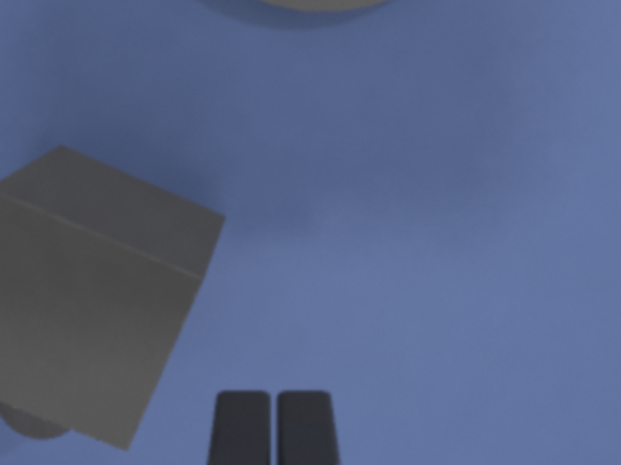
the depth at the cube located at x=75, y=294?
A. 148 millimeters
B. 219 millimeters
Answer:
A
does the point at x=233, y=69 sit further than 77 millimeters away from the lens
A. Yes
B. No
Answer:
A
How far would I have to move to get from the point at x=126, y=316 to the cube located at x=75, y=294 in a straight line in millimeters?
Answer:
12 millimeters.
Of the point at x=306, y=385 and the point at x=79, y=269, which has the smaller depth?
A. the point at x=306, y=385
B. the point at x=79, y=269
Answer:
B
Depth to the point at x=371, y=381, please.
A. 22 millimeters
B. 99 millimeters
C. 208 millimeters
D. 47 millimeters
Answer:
C
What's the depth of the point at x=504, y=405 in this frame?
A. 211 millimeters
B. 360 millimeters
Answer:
A
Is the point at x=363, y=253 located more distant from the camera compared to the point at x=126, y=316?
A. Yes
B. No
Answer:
A
